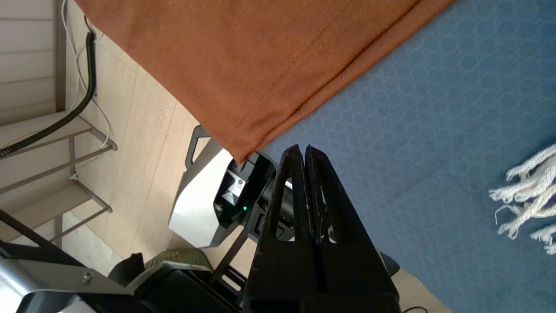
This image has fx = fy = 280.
Next, the distance between the point at [93, 158] and the point at [210, 224]. (in cm) Leave out the unit.
106

Next, the distance between the point at [180, 298] and the point at [114, 75]. (in cm) Leave out the unit.
115

Next, the distance between the point at [106, 81] and the point at [47, 124]. (in cm) Leave out the unit.
36

Tell me the distance from the viewpoint to the point at [47, 124]. (in cm) Leave out the unit.
129

Judge whether the point at [106, 81] lies more than 280 centimetres away from the camera. (yes/no)
No.

